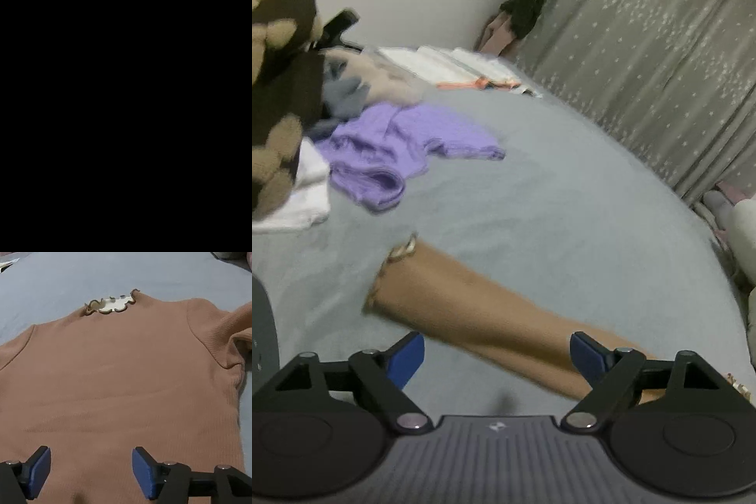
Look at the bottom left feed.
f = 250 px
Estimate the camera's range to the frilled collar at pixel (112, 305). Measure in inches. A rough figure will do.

approximately 15 inches

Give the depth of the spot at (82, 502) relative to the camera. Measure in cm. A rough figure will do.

approximately 17 centimetres

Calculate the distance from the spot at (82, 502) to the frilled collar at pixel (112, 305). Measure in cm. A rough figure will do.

approximately 31 centimetres

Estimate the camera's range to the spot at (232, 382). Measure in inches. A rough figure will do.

approximately 8 inches

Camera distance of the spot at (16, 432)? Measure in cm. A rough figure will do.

approximately 24 centimetres

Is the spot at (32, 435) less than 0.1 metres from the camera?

no

